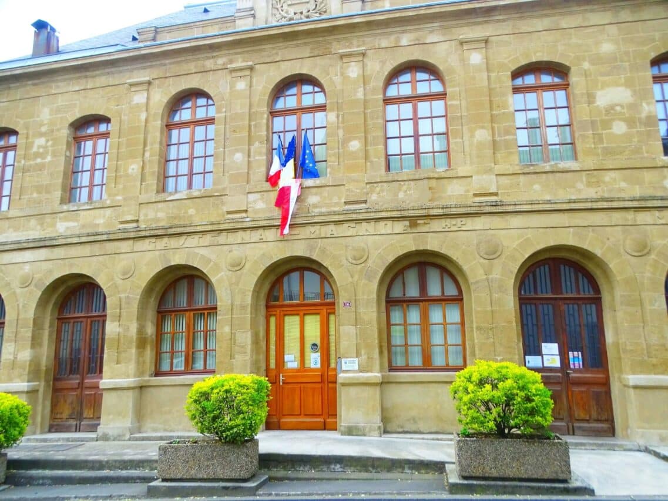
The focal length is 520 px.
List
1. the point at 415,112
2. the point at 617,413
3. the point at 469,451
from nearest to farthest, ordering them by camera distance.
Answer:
the point at 469,451 < the point at 617,413 < the point at 415,112

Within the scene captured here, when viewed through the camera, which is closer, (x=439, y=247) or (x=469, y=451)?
(x=469, y=451)

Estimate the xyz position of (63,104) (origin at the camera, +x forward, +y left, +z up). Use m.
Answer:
(12.36, 6.50, 3.49)

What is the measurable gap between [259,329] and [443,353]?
3.70 metres

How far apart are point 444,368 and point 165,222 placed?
6.54 m

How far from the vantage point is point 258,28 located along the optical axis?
443 inches

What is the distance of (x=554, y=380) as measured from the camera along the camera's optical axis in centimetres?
955

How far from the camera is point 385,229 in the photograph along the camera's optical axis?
10.1 metres

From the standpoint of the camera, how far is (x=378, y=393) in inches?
376

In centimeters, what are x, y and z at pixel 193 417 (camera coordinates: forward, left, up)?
(720, 196, -233)

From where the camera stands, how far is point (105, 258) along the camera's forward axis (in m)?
11.2

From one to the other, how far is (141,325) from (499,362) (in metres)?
7.22

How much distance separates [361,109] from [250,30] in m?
3.10

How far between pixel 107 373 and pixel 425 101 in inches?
343

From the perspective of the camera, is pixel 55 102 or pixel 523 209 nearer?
pixel 523 209

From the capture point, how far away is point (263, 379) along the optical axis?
26.0 feet

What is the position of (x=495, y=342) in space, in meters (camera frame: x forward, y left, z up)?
(9.41, -2.95, -1.67)

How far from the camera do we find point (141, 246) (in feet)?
36.2

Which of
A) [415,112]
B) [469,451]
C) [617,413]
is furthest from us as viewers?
[415,112]

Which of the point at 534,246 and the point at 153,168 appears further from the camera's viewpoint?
the point at 153,168

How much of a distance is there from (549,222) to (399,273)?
2987 mm

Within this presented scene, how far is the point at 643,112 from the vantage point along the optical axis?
9.93 metres

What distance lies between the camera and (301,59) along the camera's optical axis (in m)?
11.3
